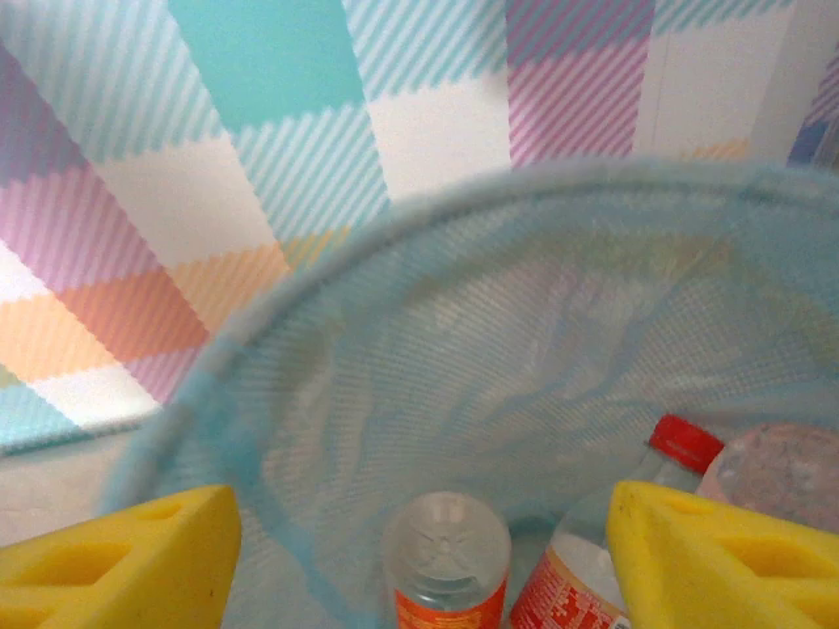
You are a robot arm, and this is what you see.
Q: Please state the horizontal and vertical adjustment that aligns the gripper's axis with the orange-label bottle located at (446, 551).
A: It's 1.3 cm to the right and 12.5 cm down.
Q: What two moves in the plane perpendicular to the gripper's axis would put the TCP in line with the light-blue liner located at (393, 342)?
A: To center the light-blue liner located at (393, 342) on the tool axis, the gripper moves 1.0 cm to the left and 2.5 cm down.
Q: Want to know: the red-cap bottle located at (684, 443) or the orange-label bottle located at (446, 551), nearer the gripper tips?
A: closer: the orange-label bottle
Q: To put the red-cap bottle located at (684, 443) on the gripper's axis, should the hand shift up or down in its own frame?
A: In the tool frame, pointing straight at the red-cap bottle located at (684, 443) requires the gripper to move down.
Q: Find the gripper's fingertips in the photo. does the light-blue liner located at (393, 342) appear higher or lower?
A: The light-blue liner located at (393, 342) is higher in the photo.
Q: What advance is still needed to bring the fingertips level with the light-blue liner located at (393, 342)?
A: Estimated 10.7 cm.
